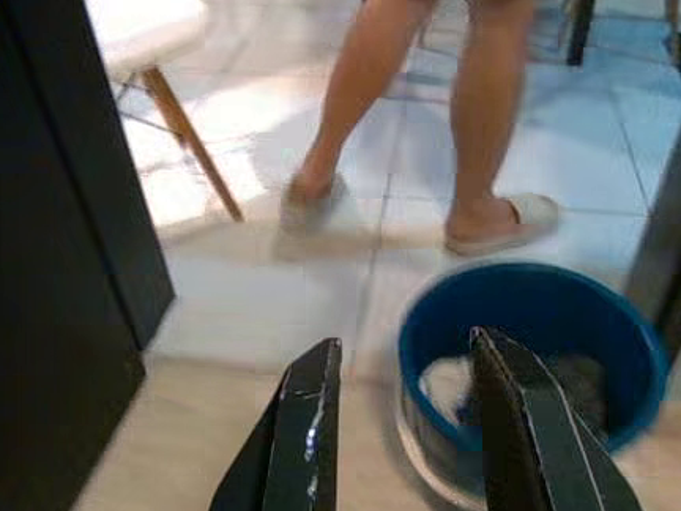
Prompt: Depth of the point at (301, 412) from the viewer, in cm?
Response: About 8.7 centimeters

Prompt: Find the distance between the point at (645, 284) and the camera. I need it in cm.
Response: About 98.4 centimeters

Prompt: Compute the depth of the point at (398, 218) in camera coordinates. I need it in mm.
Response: About 1290 millimeters

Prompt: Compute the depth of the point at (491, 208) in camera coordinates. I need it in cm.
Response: About 117.6 centimeters

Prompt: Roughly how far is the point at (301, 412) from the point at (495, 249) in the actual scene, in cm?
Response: About 116.7 centimeters

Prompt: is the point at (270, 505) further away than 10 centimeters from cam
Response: No

